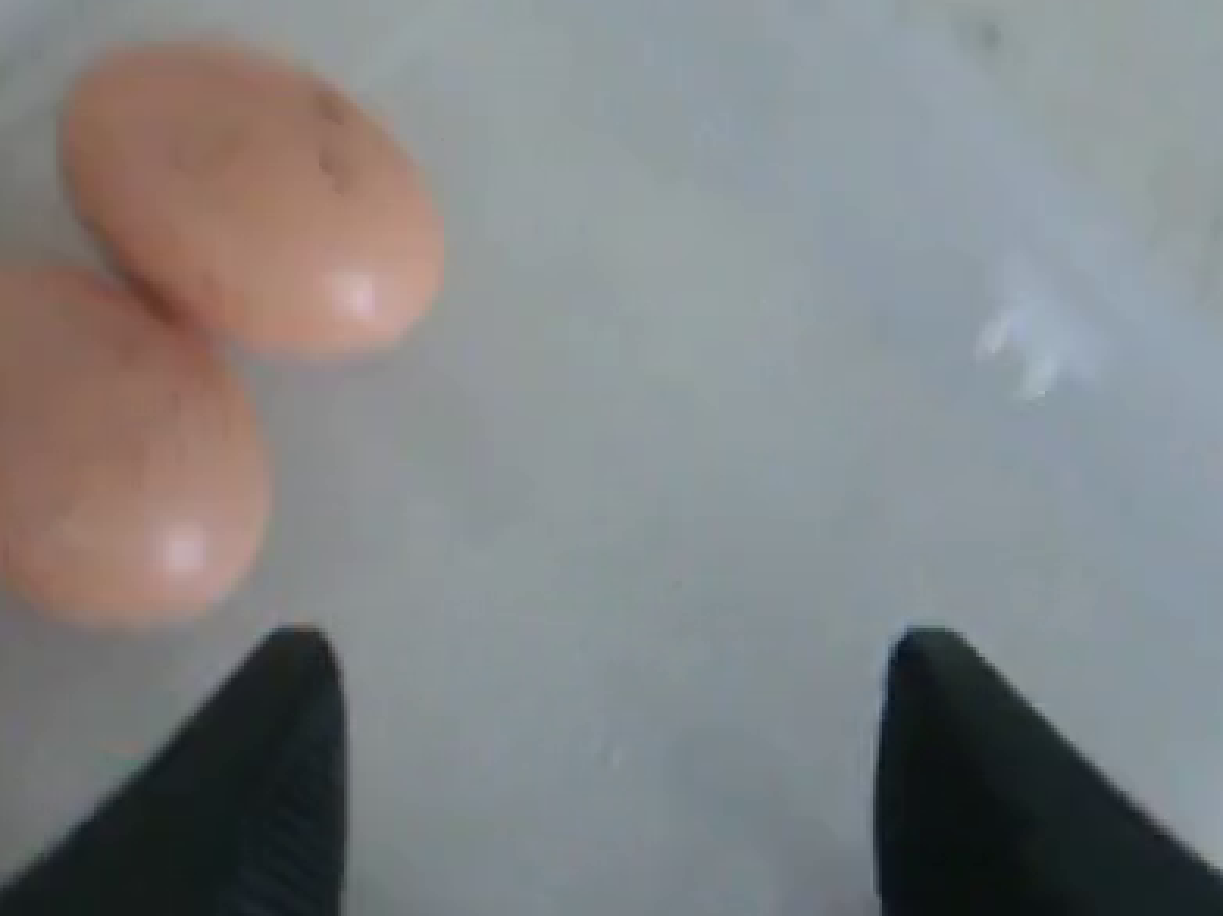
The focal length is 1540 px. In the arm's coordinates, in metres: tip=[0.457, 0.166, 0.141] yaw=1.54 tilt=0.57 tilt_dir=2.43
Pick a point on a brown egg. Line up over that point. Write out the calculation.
Brown egg: pixel (239, 186)
Going straight down, the gripper lands at: (293, 577)
Gap right in the picture ≈ -0.018 m
Gap up in the picture ≈ 0.056 m
Picture right, in the arm's axes = (cos(yaw), sin(yaw)) = (cos(1.54), sin(1.54)) = (0.031, 1.000)
Picture up, in the arm's axes = (-sin(yaw), cos(yaw)) = (-1.000, 0.031)
Move = gap right × picture right + gap up × picture up = -0.018 × (0.031, 1.000) + 0.056 × (-1.000, 0.031) = (-0.057, -0.016) m
Goal = tip + move = (0.457, 0.166) + (-0.057, -0.016) = (0.400, 0.150) m
Length of the move = √((-0.057)² + (-0.016)²) = 0.059 m
Lined up to begin with (within 0.02 m)? 0.059 ≥ 0.02, so no
